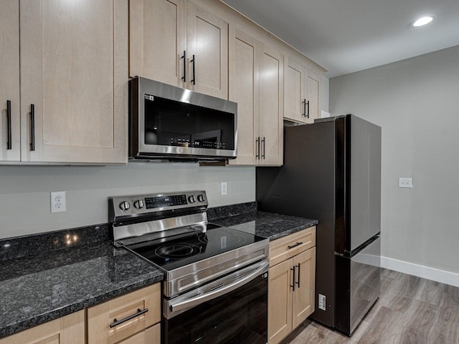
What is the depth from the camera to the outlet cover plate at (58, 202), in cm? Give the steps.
Edges: (58, 191), (58, 212)
Real size across the line of sight ≈ 11.3 cm
Size in the image = 212 − 191 = 21 px
Focal length ≈ 270 px
Distance from the camera = focal length × real size / size in the image = 270 × 11.3 / 21 = 145.3 cm
